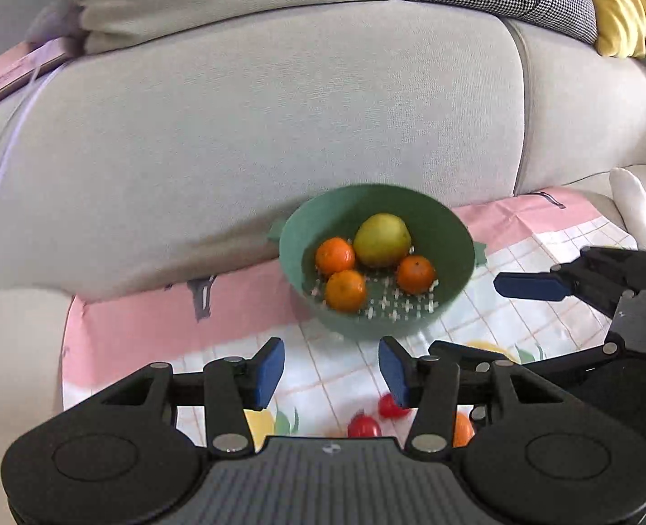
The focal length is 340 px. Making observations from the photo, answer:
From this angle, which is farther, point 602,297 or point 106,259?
point 106,259

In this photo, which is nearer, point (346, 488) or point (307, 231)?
point (346, 488)

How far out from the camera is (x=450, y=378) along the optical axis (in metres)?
0.088

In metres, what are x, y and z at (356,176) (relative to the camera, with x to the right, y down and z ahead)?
(0.041, -0.107, 0.412)

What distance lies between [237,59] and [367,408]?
1.262 feet

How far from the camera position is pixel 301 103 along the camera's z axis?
0.350 m

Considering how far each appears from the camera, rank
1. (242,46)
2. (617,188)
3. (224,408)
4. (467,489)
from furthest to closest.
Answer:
(617,188)
(242,46)
(224,408)
(467,489)

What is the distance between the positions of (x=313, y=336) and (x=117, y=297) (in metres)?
0.282

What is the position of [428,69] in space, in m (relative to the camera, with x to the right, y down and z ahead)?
(0.135, -0.249, 0.370)

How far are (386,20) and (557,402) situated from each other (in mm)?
436

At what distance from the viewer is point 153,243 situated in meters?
0.379

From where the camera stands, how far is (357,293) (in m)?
0.340

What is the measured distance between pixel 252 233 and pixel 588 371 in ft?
1.236

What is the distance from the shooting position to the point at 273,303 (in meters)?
0.373

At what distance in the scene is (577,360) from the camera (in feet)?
0.341

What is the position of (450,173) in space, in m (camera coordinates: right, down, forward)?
(0.183, -0.129, 0.453)

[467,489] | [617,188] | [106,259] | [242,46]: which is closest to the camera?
[467,489]

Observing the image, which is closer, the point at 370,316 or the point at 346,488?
the point at 346,488

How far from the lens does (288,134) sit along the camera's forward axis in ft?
1.190

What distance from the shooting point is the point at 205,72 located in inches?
12.19

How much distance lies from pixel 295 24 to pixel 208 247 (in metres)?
0.290

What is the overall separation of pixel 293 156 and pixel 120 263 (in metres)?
0.256

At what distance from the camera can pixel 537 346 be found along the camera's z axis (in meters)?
0.321
